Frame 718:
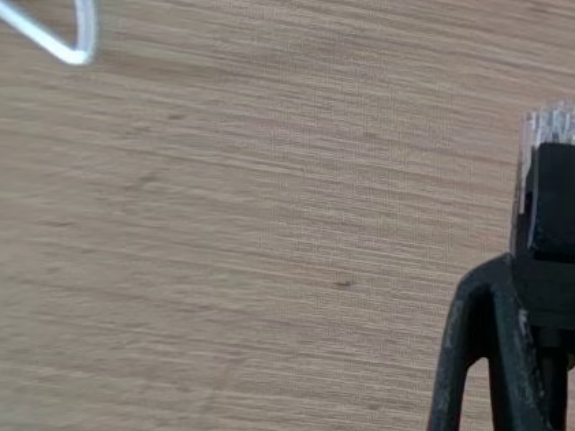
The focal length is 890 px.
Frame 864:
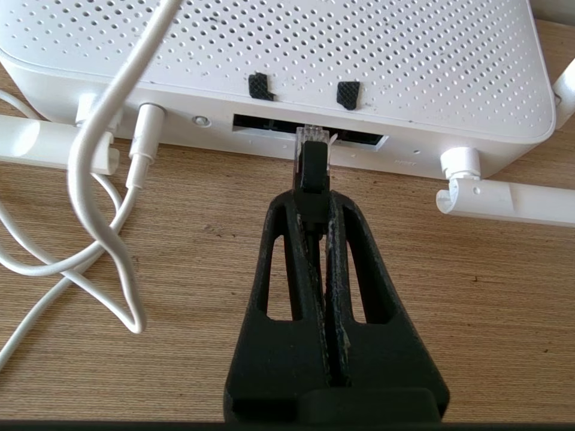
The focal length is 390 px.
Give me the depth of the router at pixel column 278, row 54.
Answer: 13.6cm
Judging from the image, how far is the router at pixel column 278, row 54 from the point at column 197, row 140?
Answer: 4.5cm
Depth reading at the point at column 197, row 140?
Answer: 15.3cm
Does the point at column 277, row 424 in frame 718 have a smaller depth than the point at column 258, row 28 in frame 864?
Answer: No
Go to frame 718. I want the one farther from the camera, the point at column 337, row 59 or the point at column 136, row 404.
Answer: The point at column 337, row 59
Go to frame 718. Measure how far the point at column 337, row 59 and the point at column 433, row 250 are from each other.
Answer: 5.9cm
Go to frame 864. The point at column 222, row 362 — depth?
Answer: 13.1cm
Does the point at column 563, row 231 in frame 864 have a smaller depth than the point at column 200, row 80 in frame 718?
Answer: Yes
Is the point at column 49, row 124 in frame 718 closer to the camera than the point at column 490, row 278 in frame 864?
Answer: No
